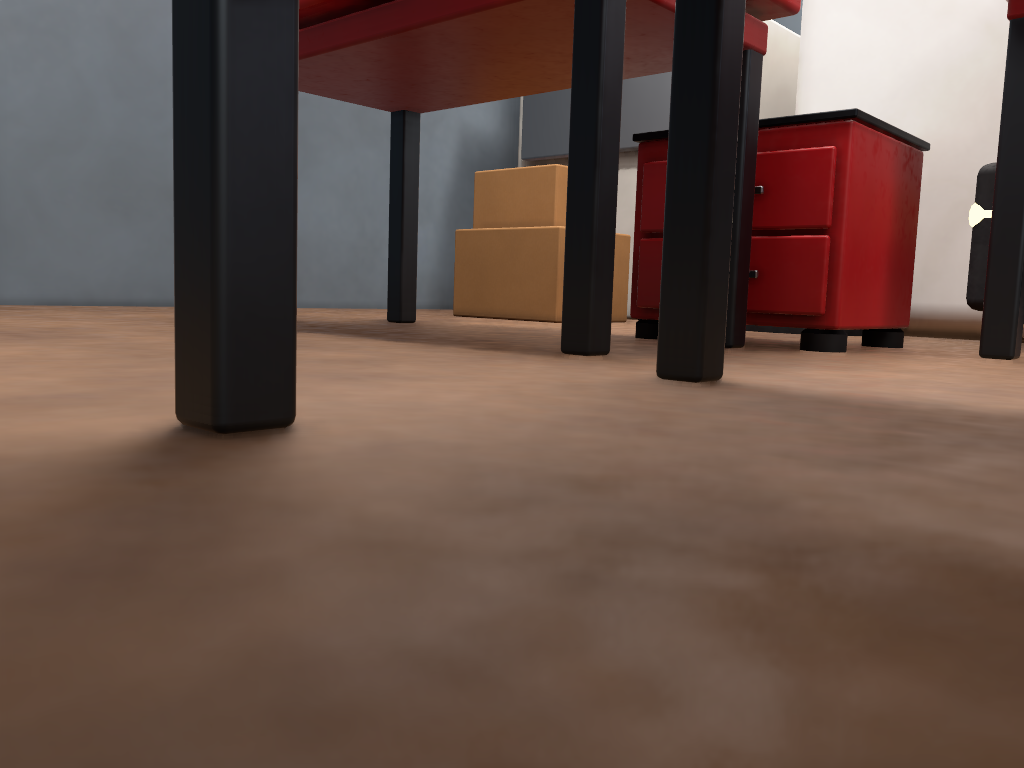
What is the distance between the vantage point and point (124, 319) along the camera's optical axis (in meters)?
2.289

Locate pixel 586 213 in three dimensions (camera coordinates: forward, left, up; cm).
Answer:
(150.1, -13.0, 29.8)

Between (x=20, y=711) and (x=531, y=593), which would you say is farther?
(x=531, y=593)

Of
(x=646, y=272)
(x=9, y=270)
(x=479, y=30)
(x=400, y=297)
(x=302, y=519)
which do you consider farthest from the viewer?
(x=9, y=270)

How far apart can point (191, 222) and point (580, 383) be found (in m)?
0.558

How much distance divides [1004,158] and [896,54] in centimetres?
125.7

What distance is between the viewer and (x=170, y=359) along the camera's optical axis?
1.194 m

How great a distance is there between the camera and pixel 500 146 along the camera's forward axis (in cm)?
478.1

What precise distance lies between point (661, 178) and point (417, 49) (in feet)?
2.177

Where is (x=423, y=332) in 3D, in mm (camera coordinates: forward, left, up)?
(2151, 222, 129)

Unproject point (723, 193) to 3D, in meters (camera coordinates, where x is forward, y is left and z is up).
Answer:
(1.104, -0.272, 0.245)

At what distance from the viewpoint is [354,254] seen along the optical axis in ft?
13.504

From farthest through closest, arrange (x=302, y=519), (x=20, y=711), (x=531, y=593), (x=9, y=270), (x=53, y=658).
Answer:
(x=9, y=270), (x=302, y=519), (x=531, y=593), (x=53, y=658), (x=20, y=711)

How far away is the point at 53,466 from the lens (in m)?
0.501

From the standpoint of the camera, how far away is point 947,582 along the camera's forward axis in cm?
34.7

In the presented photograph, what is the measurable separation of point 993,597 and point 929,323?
2843 mm

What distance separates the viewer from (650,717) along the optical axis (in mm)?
227

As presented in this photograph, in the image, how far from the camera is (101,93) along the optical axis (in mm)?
3192

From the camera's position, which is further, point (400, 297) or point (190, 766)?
point (400, 297)

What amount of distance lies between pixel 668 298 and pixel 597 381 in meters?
0.150

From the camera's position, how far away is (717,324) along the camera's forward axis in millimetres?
1126

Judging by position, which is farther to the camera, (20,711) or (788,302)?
(788,302)

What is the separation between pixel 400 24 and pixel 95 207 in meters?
1.950
